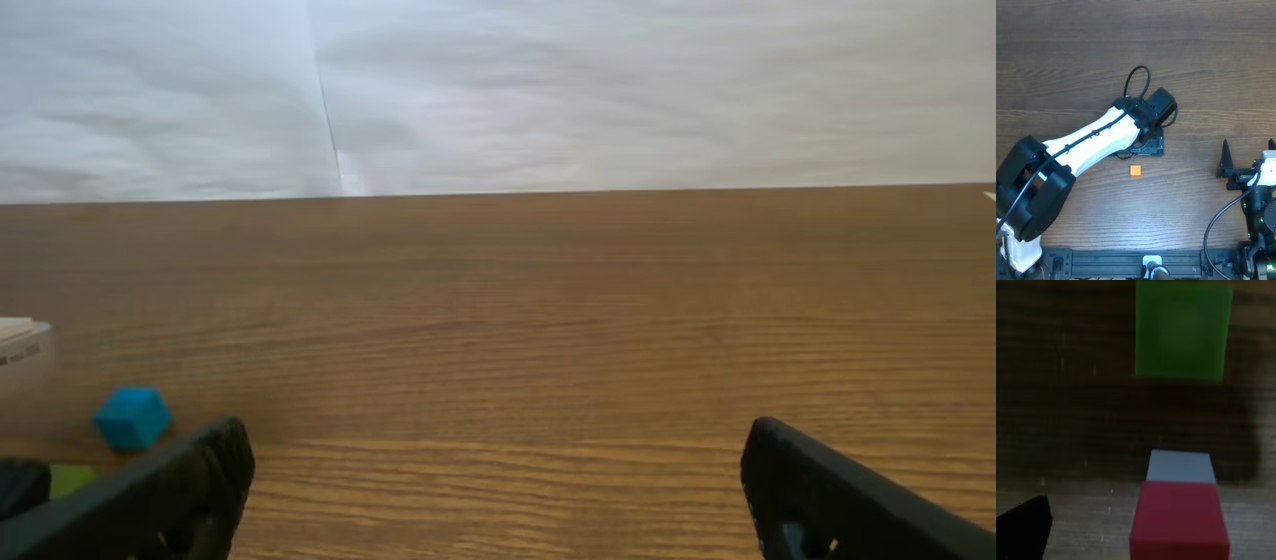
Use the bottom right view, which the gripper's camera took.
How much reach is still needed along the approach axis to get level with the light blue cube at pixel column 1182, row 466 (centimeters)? Approx. 1.1 centimeters.
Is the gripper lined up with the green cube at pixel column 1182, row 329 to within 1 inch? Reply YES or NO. NO.
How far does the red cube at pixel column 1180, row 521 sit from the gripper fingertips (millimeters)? It's 28 millimeters.
